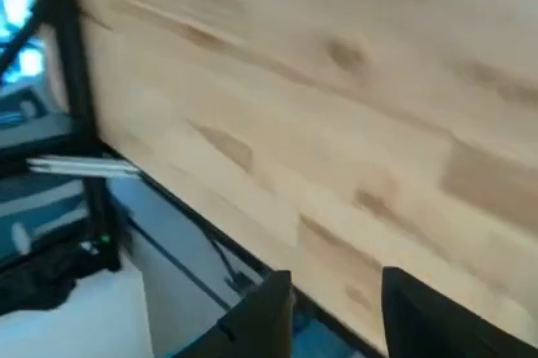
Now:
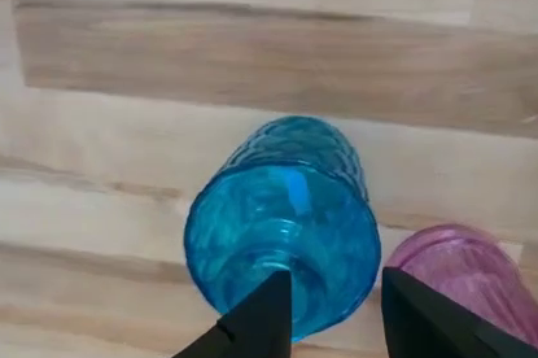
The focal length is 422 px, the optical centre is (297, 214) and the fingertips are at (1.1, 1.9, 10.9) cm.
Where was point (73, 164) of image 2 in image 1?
[443, 241]
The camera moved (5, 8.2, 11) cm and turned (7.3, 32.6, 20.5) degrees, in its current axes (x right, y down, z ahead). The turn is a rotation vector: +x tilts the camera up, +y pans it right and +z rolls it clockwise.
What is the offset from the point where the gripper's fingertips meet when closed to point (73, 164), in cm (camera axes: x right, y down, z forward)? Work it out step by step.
Same point in image 1: (443, 241)
Lens distortion: small
Corrected for the turn = (443, 241) rotated by (-7.3, -32.6, -20.5) degrees = (211, 285)
Disparity in x = 211 - 73 = 138 px
Pixels from centre = 211 - 297 = -86 px
Depth = (focal length * move right - pixels from centre * move ahead) / disparity = (422 * 5 - (-86) * 11) / 138 = (2110 - (-946)) / 138 = 3056 / 138 = 22.1 cm
Right of the camera = (x - centre x) * depth / focal length = (73 - 297) * 22.1 / 422 = -11.7 cm
Down from the camera = (y - centre y) * depth / focal length = (164 - 214) * 22.1 / 422 = -2.6 cm
From the fingertips = (right, down, depth) - fingertips = (-11.7, -2.6, 22.1) - (1.1, 1.9, 10.9) = (-12.8, -4.5, 11.2) cm
Between the fingers? no
